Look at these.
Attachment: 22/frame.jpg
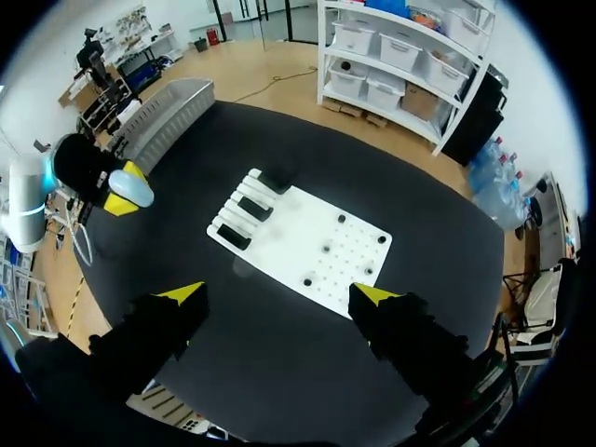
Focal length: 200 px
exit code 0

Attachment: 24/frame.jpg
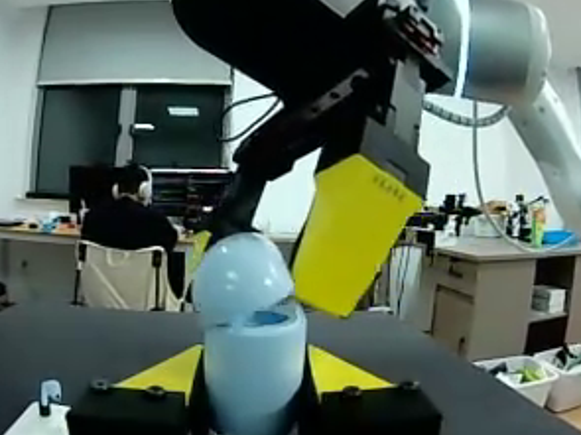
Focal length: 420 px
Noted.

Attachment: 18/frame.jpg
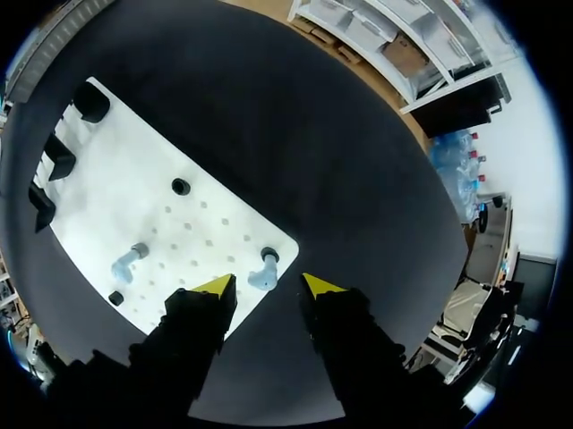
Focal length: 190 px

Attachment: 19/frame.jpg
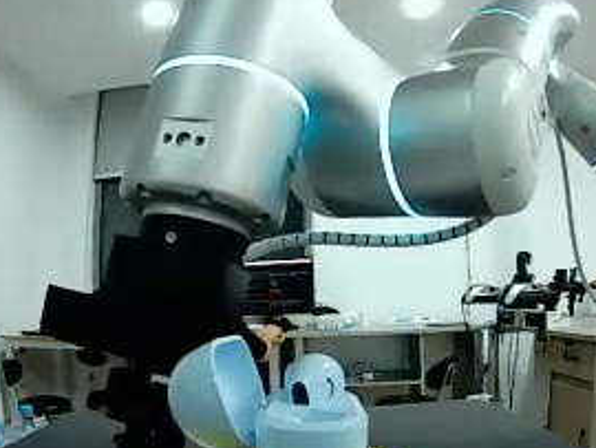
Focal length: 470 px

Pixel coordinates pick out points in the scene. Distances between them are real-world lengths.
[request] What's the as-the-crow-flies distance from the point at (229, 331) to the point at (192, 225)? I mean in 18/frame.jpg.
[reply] The segment joining the point at (229, 331) and the point at (192, 225) has a length of 9.6 centimetres.
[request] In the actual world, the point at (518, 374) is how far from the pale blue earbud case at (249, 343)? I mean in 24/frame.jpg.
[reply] The real-world distance between the point at (518, 374) and the pale blue earbud case at (249, 343) is approximately 175.3 centimetres.
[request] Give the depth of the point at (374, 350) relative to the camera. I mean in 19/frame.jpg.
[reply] The distance from the camera to the point at (374, 350) comes out to 271.1 centimetres.
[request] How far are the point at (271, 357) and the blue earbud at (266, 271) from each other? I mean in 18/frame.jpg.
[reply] Taking depth into account, the point at (271, 357) and the blue earbud at (266, 271) are 12.0 centimetres apart.
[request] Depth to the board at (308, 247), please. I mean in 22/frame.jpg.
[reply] The scene depth at the board at (308, 247) is 31.5 centimetres.
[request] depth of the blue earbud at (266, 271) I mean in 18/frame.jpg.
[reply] Measured from the camera, the blue earbud at (266, 271) is 10.9 centimetres away.
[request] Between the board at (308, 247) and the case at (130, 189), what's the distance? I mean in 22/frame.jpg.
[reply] The segment joining the board at (308, 247) and the case at (130, 189) has a length of 26.1 centimetres.
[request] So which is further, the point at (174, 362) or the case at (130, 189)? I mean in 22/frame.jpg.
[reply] Between the point at (174, 362) and the case at (130, 189), the one lying at greater depth is the point at (174, 362).
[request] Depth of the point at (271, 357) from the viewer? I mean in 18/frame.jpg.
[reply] The point at (271, 357) lies at roughly 14.7 centimetres from the camera.
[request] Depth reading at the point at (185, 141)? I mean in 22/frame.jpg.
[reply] The scene depth at the point at (185, 141) is 44.9 centimetres.
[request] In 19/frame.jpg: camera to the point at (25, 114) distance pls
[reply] Looking through the camera, the point at (25, 114) is about 268.6 centimetres away.
